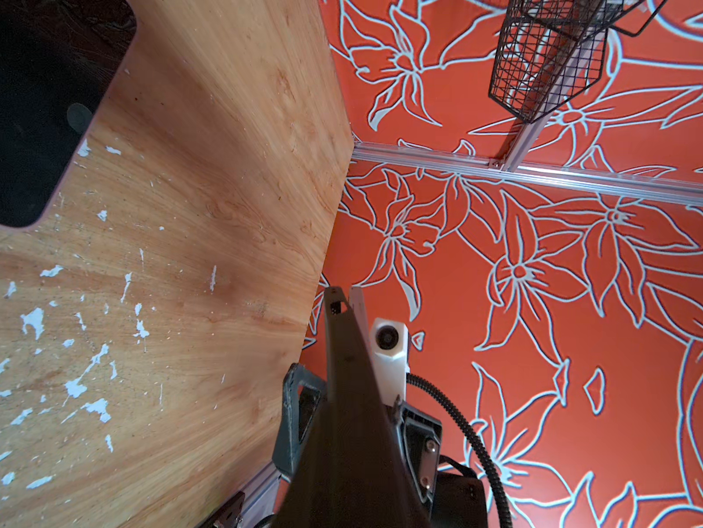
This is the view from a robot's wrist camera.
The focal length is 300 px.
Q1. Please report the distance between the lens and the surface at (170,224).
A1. roughly 0.262 m

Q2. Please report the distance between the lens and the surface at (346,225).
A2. roughly 0.814 m

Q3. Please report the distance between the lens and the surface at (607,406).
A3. roughly 0.629 m

